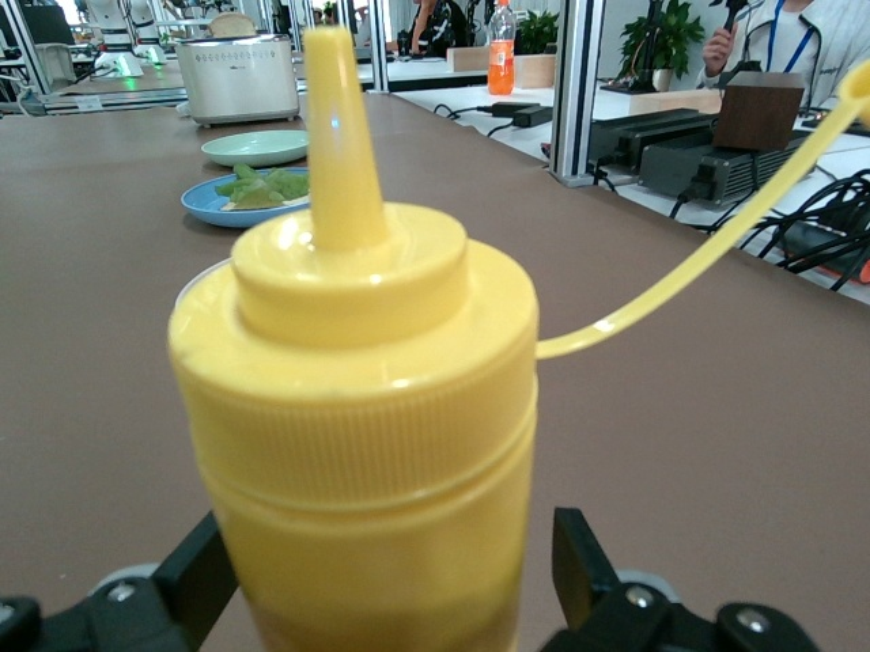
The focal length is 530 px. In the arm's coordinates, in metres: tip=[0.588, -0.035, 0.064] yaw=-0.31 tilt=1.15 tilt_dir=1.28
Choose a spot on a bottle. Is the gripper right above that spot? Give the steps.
Bottle: pixel (355, 359)
Going straight down, the gripper lands at: (418, 638)
Offset right in the image ≈ 0.004 m
Offset up in the image ≈ -0.051 m (as if seen from straight overhead; perspective puts the point's pixel above the landing spot)
Image right, in the arm's axes = (cos(yaw), sin(yaw)) = (cos(-0.31), sin(-0.31)) = (0.952, -0.305)
Image up, in the arm's axes = (-sin(yaw), cos(yaw)) = (0.305, 0.952)
Move = offset right × image right + offset up × image up = 0.004 × (0.952, -0.305) + (-0.051) × (0.305, 0.952) = (-0.012, -0.050) m
New position = tip + move = (0.588, -0.035) + (-0.012, -0.050) = (0.576, -0.085) m
Distance to move = √((-0.012)² + (-0.050)²) = 0.051 m
Lined up (within 0.02 m)? 0.051 ≥ 0.02, so no
